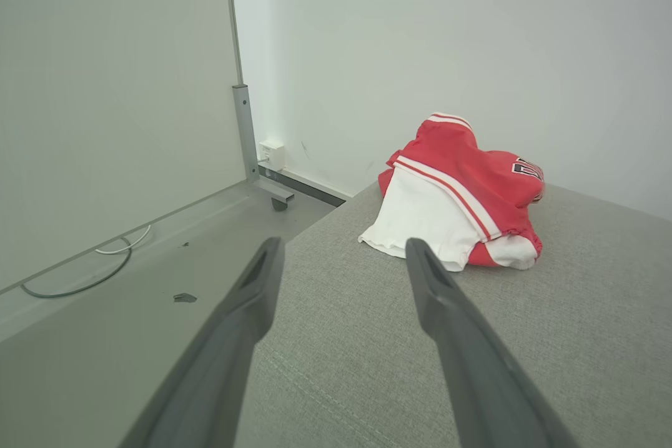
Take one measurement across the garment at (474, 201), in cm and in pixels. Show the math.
Actual size ≈ 18.5 cm
Edge pixels: (382, 172), (530, 220)
Size in the image = √((530 − 382)² + (220 − 172)²) = 156 px
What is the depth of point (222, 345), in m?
0.07
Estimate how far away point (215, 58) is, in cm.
76.5
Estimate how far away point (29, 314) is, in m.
0.65
